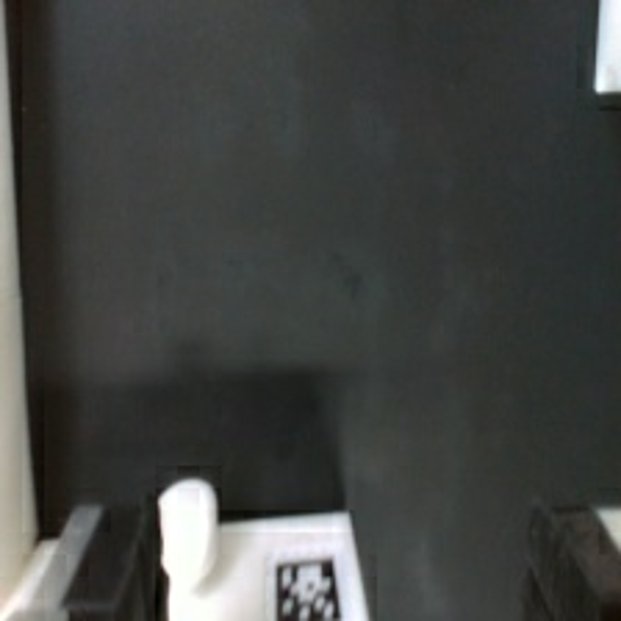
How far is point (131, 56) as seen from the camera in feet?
0.47

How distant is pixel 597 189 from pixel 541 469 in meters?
0.06

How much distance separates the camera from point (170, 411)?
15.9cm

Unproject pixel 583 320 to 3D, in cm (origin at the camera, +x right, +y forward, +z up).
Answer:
(10.3, 16.9, -0.3)

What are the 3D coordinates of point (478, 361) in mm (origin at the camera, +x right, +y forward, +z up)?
(62, 167, -12)

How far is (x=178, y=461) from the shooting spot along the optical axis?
162 millimetres

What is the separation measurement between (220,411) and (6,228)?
0.08 meters

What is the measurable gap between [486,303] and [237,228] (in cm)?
9.3

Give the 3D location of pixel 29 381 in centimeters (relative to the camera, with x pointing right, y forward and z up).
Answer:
(-9.9, 15.3, -1.5)

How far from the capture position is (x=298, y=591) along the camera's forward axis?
142 mm

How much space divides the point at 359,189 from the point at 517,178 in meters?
0.06

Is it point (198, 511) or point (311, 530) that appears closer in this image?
point (198, 511)

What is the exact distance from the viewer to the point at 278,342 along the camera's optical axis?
159mm

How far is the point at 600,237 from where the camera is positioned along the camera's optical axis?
0.17 metres

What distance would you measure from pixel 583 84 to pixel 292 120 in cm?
10.4

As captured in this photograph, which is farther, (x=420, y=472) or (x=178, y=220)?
(x=420, y=472)

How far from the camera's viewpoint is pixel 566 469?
177 mm

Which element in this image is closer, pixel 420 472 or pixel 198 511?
pixel 198 511

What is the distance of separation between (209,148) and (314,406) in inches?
2.53

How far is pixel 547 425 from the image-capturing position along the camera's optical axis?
0.17 meters

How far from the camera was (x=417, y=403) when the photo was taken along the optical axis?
0.17 meters
